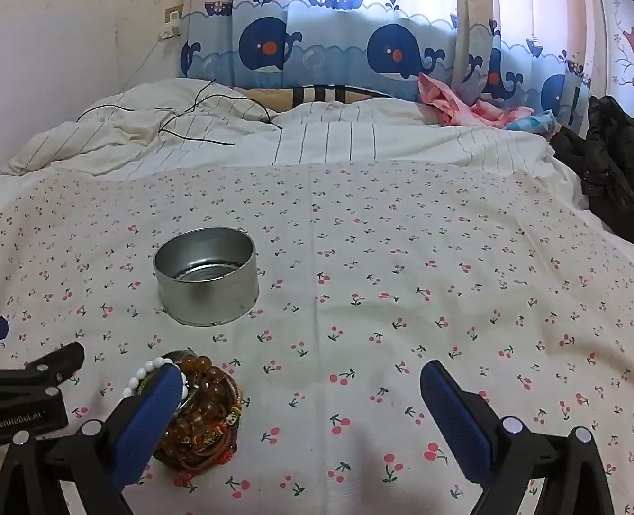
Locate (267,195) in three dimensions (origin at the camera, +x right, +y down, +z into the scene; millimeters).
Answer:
(-76, -98, 445)

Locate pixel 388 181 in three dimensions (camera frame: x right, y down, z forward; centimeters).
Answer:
(12.1, -13.0, 47.5)

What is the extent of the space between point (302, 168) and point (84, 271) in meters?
0.395

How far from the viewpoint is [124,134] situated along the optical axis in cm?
67.1

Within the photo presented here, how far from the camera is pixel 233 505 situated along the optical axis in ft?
0.383

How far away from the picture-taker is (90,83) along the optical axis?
2.179ft

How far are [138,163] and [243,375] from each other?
67.3 cm

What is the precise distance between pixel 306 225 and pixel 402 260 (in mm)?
133

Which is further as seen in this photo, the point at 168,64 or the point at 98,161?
the point at 168,64

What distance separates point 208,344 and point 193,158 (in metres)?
0.520

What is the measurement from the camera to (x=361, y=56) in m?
0.878

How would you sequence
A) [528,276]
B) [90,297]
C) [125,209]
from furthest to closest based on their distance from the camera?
[125,209] > [528,276] > [90,297]

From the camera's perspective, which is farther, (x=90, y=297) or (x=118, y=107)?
(x=118, y=107)

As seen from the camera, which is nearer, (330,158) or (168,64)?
(330,158)

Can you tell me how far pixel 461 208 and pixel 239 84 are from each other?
93.9 centimetres

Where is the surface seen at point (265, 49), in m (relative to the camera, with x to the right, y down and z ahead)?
(-0.173, -0.771, 0.862)

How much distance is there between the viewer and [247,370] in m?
0.204

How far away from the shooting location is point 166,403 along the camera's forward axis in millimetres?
83

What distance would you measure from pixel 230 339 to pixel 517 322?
0.269 meters

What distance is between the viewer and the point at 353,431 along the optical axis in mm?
158

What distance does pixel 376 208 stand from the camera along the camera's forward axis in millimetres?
415

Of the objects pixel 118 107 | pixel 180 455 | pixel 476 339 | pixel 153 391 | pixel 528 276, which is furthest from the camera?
pixel 118 107

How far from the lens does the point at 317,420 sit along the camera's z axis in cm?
17.0
